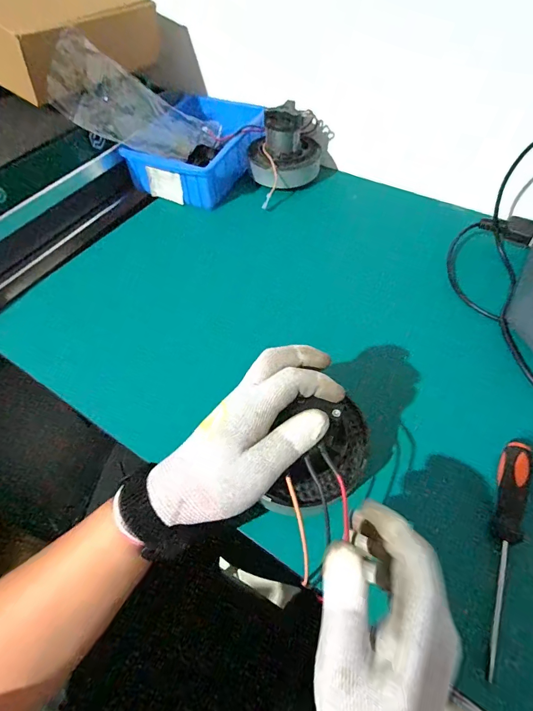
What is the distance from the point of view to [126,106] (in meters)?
0.59

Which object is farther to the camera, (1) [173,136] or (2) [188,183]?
(1) [173,136]

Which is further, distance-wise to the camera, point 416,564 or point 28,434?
point 28,434

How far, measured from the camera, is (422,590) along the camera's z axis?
0.668ft

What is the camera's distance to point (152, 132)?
2.137 ft

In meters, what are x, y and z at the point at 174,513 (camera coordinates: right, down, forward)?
(-0.061, 0.104, 0.241)

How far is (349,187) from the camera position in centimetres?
63.6

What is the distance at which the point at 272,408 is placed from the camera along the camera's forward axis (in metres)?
0.26

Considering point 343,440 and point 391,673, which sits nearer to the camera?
point 391,673

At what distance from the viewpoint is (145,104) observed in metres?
0.62

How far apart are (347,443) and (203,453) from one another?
14.1 cm

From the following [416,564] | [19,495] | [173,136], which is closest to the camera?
[416,564]

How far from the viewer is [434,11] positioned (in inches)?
26.80

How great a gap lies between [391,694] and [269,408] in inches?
6.45

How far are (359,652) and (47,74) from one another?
2.390ft

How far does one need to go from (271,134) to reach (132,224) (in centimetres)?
27.7

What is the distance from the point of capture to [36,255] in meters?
0.57

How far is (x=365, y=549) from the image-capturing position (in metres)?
0.26

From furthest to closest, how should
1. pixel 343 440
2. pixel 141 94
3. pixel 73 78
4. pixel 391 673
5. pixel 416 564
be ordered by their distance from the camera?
pixel 141 94, pixel 73 78, pixel 343 440, pixel 416 564, pixel 391 673

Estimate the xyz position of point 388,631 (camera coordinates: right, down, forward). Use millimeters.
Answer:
(66, 151, 201)

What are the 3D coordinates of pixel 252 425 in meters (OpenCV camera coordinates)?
(-0.010, 0.048, 0.252)

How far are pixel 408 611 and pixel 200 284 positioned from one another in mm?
591

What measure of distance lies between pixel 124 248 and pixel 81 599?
1.649 ft
